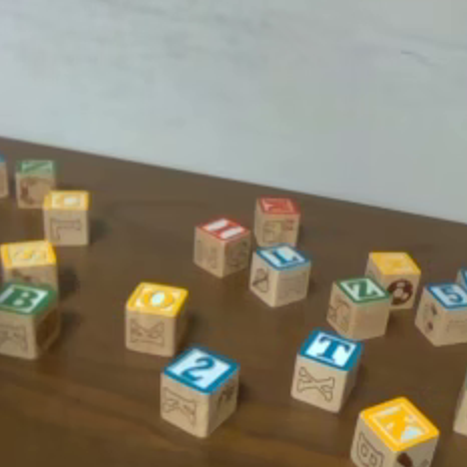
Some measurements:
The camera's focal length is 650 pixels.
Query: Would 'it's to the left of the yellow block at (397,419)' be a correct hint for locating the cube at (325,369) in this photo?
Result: yes
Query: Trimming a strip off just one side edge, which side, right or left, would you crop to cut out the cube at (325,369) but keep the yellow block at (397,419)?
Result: left
